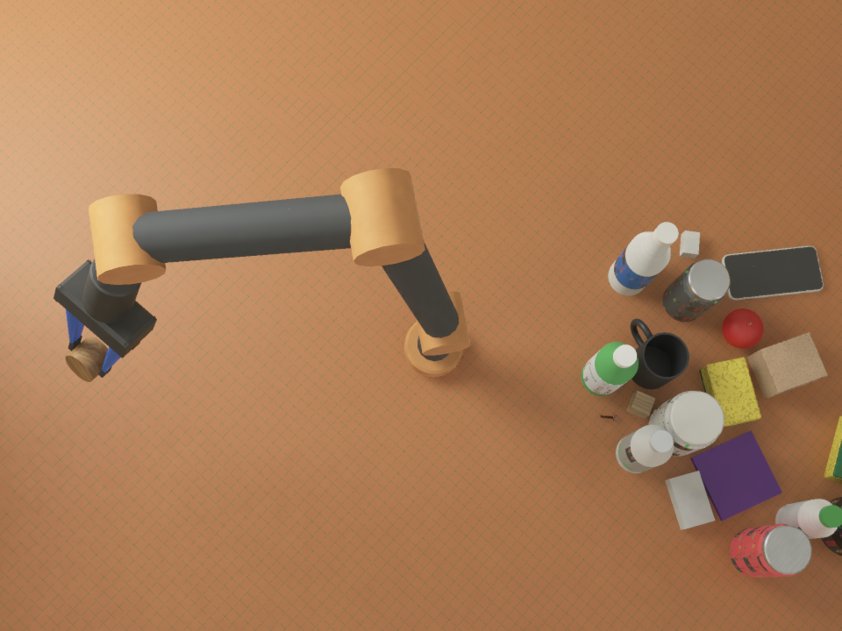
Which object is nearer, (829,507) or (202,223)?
(202,223)

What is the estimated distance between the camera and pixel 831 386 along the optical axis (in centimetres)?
178.4

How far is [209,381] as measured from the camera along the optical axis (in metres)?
1.73

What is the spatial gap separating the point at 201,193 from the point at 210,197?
0.64 inches

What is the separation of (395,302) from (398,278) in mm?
563

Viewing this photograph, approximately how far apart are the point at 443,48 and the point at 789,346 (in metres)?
0.70

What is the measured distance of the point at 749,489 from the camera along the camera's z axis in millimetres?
1733

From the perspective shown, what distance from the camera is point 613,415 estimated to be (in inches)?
68.96

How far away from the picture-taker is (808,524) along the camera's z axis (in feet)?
5.33

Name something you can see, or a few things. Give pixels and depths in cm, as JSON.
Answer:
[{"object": "bottle", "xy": [642, 259], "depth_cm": 164.7}, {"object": "tile", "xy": [736, 475], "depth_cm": 173.6}]

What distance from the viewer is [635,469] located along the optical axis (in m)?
1.70

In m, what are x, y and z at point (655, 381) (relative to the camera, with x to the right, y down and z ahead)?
(0.339, 0.096, 1.707)

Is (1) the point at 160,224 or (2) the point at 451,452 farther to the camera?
(2) the point at 451,452

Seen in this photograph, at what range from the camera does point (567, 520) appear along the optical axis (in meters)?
1.72

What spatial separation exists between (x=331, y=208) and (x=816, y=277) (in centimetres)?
101.4

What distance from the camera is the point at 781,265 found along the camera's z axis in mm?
1814

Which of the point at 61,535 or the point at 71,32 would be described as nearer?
the point at 61,535

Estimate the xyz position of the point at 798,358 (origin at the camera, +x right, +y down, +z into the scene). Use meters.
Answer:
(0.552, 0.062, 1.728)
